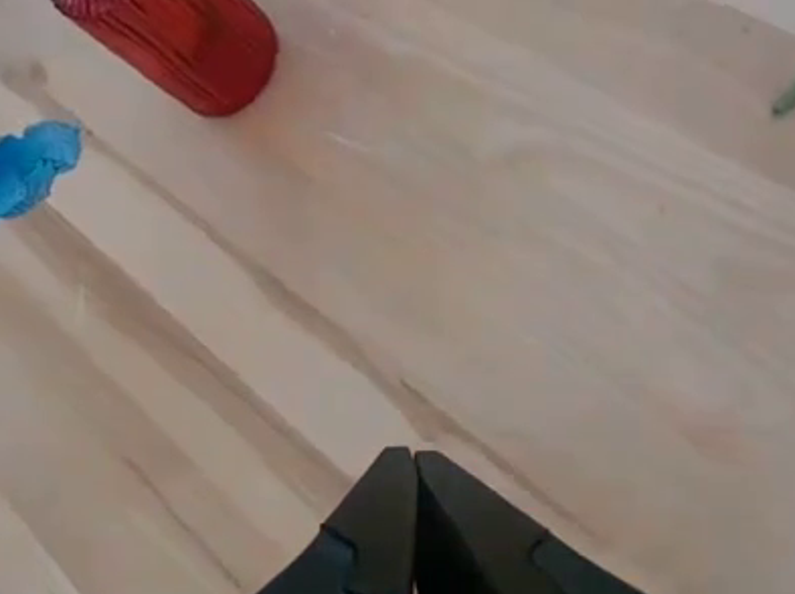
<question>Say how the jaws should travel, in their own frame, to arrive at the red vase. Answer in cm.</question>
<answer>7.8 cm left, 8.4 cm up and 20.2 cm forward to get there.</answer>
